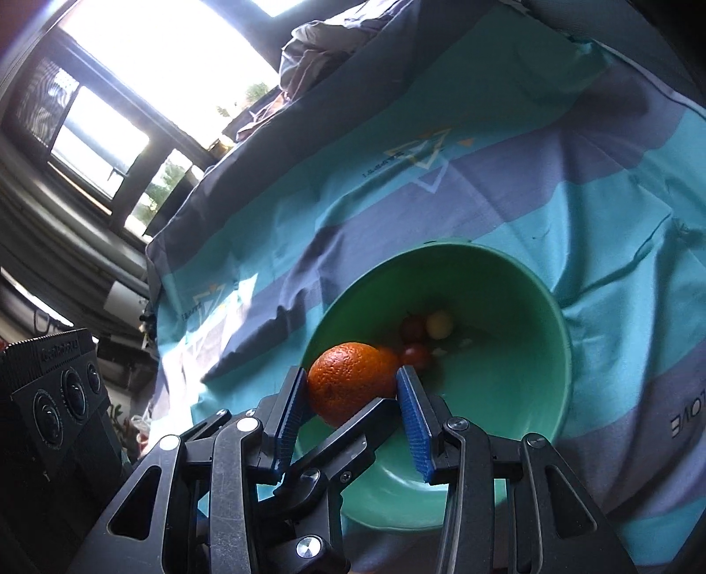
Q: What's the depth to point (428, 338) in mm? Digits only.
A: 244
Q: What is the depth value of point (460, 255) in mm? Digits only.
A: 192
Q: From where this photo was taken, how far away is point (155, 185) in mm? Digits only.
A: 1058
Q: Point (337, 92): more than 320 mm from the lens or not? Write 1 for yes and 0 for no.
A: 1
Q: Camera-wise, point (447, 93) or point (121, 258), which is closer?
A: point (447, 93)
